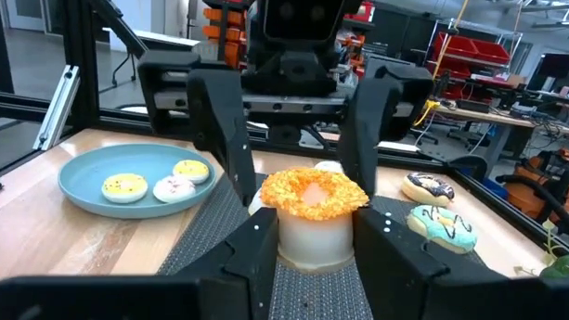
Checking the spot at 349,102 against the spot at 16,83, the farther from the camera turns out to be the spot at 16,83.
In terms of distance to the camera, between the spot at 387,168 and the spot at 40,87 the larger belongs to the spot at 40,87.
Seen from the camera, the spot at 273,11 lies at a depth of 17.4 centimetres.
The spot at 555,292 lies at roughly 3.5 centimetres from the camera.
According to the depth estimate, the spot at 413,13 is 404.0 centimetres from the camera.
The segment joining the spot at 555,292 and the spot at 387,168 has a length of 59.9 centimetres.
